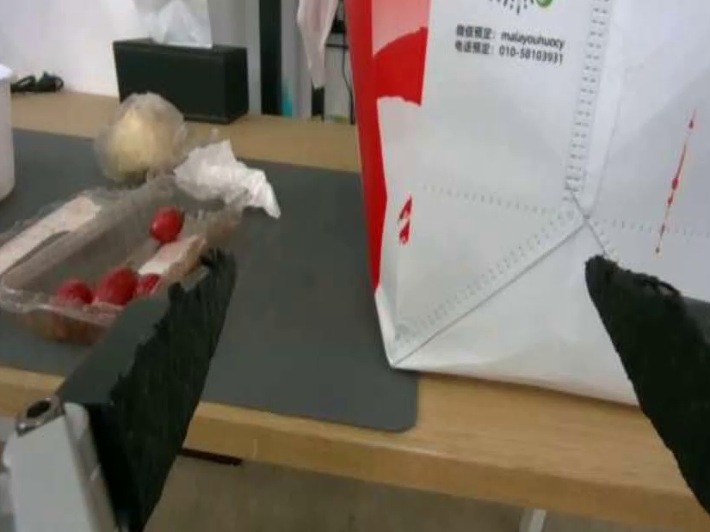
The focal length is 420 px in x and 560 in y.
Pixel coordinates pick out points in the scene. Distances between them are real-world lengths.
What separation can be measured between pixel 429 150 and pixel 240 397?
0.161 m

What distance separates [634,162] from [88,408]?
10.08 inches

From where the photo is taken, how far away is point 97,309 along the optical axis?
0.864ft

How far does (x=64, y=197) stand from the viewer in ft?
1.495

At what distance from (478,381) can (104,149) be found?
18.73 inches

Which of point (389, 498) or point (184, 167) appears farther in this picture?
point (389, 498)

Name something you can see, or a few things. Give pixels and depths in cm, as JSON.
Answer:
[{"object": "takeout bag", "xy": [564, 173], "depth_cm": 22.9}]

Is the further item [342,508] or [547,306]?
[342,508]

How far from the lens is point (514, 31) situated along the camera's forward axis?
0.218 m

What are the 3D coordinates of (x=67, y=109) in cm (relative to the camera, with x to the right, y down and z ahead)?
(-52.7, -21.6, 79.1)

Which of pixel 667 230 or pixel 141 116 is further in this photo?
pixel 141 116

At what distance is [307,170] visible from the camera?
59.8 centimetres

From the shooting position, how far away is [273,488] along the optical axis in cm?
120.7

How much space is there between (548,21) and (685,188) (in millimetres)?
104

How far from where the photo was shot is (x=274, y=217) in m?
0.461

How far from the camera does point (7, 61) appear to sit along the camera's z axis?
3.094 feet

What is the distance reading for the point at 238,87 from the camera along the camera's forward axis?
818 mm

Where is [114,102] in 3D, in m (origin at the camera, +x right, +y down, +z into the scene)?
(-0.486, -0.248, 0.868)
